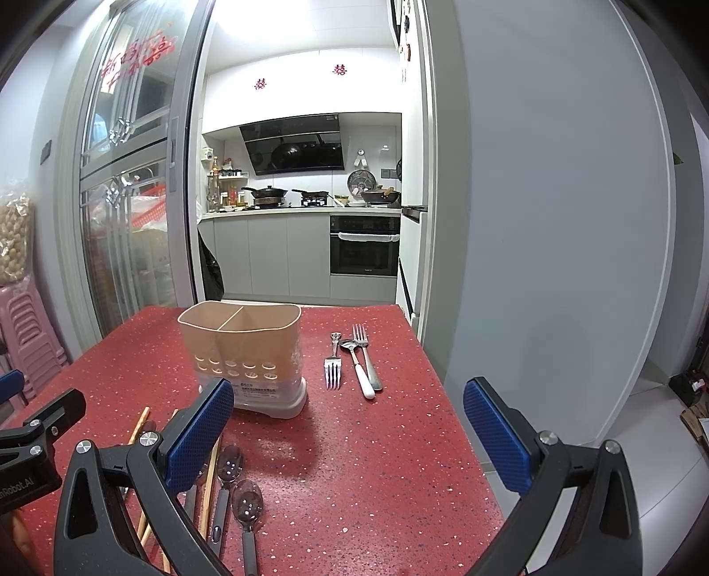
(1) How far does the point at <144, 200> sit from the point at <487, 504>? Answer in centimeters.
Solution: 113 cm
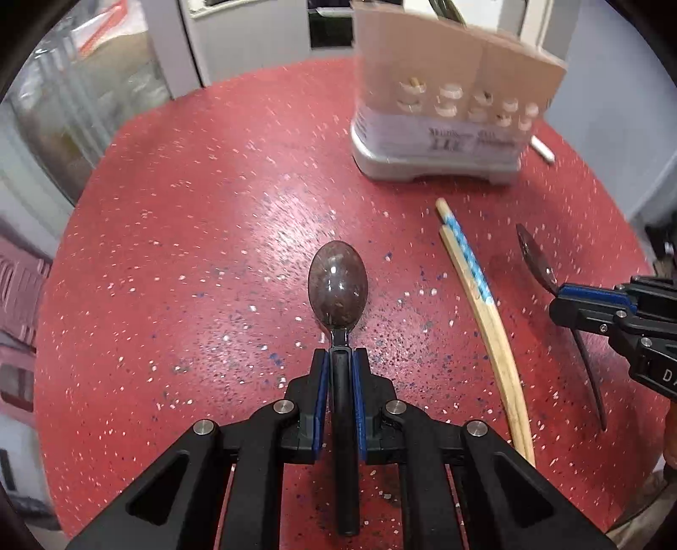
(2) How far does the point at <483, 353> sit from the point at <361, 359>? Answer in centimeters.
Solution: 8 cm
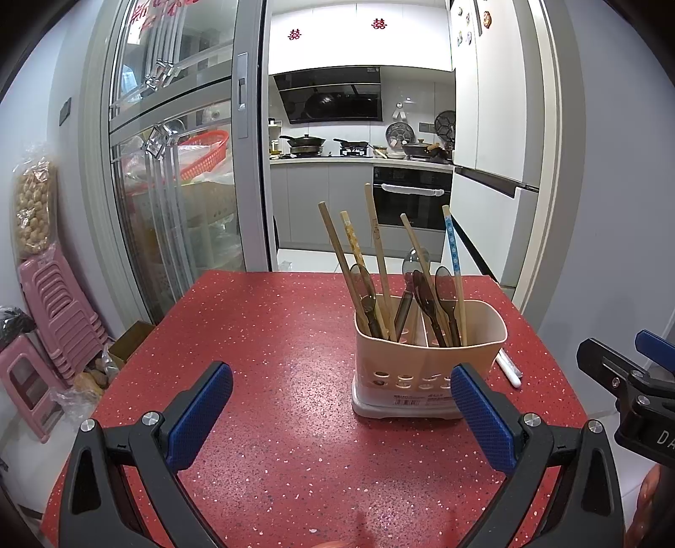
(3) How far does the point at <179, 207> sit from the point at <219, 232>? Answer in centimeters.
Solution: 16 cm
